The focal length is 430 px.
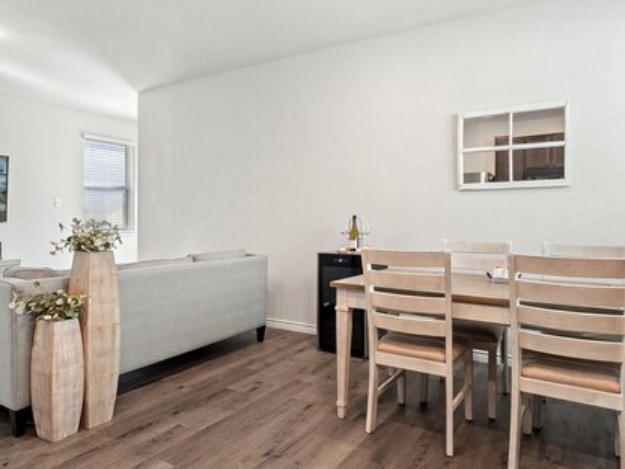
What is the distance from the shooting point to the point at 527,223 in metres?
3.32

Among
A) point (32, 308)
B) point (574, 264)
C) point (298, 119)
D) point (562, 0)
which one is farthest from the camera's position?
point (298, 119)

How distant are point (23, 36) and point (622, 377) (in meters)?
5.01

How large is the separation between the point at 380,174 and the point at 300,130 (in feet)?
3.29

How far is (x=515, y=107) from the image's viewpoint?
332 centimetres

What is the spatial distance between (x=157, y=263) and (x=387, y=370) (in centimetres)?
187

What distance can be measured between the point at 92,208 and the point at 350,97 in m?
4.71

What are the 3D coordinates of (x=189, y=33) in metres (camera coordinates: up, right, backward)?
(1.83, -1.13, -3.84)

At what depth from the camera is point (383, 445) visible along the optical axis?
7.33 ft

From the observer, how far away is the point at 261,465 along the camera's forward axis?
80.8 inches

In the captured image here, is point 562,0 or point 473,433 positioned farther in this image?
point 562,0

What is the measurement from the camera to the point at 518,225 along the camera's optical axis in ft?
11.0

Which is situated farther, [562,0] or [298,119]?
[298,119]

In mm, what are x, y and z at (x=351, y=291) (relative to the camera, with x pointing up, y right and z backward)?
(-329, 225, -2540)

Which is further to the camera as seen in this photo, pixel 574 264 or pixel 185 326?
pixel 185 326

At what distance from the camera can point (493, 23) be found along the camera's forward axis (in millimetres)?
3409

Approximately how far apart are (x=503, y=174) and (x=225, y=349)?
9.00 feet

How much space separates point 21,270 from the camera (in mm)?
2589

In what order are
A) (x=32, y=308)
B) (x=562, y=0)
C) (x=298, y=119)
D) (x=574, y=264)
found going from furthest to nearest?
1. (x=298, y=119)
2. (x=562, y=0)
3. (x=32, y=308)
4. (x=574, y=264)

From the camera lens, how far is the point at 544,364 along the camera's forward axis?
202cm

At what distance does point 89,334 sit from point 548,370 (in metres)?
2.30

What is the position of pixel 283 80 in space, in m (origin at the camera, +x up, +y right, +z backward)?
(1.61, -0.30, -4.46)

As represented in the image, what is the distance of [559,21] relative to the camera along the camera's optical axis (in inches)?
125
